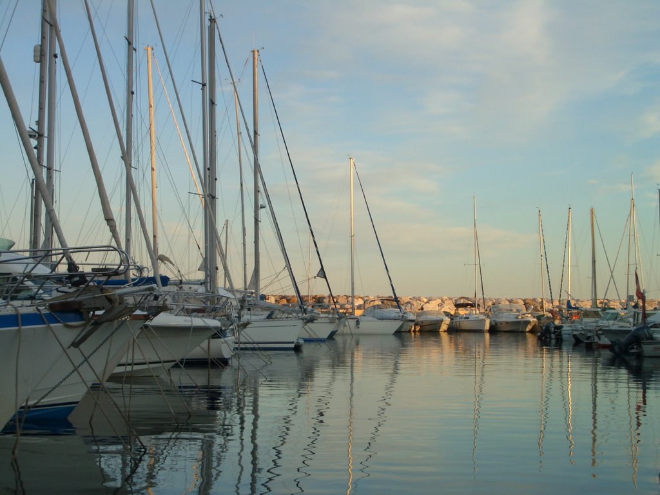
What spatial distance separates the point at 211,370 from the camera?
949 inches

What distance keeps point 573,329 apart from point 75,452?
40549 millimetres

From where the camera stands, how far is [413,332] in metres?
68.1

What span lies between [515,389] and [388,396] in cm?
366

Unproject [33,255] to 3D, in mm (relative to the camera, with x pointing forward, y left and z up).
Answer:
(16734, 6731, -183)

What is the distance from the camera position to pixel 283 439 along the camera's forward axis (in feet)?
38.0

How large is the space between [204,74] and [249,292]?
842 cm

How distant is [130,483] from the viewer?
28.6 feet

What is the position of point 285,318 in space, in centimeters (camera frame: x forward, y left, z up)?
(3434, 208, -331)

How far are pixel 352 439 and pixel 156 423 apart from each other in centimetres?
369

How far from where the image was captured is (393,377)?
22234mm

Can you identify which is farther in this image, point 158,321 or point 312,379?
point 312,379

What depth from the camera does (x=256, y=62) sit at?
1444 inches

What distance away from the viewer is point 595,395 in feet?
58.1

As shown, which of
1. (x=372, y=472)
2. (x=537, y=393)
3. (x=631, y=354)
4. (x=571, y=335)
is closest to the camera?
(x=372, y=472)

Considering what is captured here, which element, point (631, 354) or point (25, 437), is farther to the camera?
point (631, 354)

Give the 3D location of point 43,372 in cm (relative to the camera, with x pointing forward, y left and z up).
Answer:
(1138, 442, -193)

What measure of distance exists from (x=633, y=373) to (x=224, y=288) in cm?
1690

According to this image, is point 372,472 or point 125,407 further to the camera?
point 125,407

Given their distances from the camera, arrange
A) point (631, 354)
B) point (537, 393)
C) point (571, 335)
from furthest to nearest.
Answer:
point (571, 335), point (631, 354), point (537, 393)

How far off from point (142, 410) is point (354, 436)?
5011 mm

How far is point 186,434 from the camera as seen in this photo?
11961mm

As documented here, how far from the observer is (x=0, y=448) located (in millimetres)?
10680
